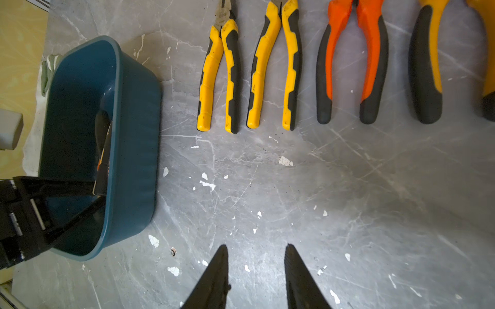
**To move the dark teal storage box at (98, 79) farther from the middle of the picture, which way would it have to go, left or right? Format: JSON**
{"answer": "left"}

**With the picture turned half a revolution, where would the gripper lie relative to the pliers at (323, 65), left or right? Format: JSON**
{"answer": "right"}

